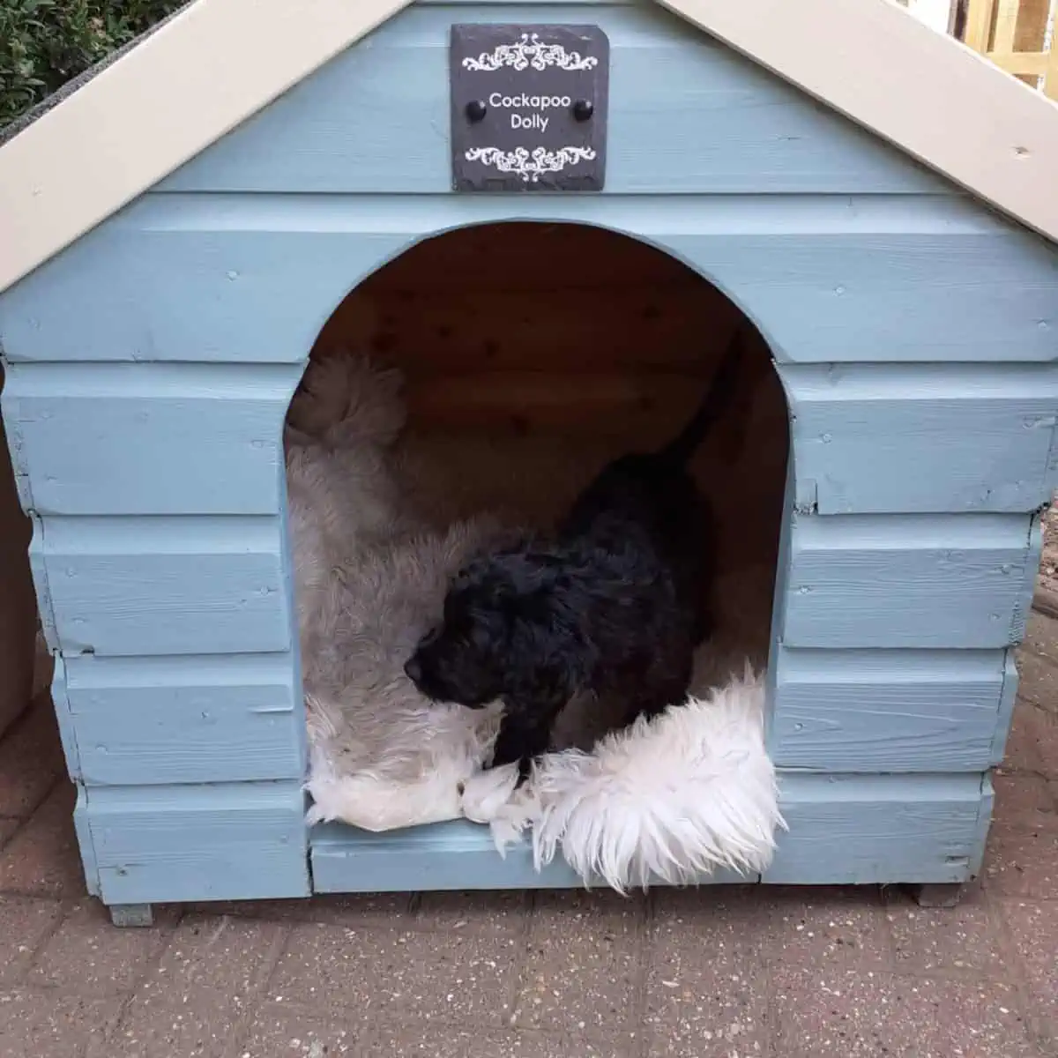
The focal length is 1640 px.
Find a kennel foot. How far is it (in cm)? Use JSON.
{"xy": [937, 894], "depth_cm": 127.5}
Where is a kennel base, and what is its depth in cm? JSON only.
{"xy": [464, 850], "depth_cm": 123.6}
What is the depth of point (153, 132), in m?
1.043
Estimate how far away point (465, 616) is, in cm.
125.0
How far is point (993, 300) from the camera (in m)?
1.106
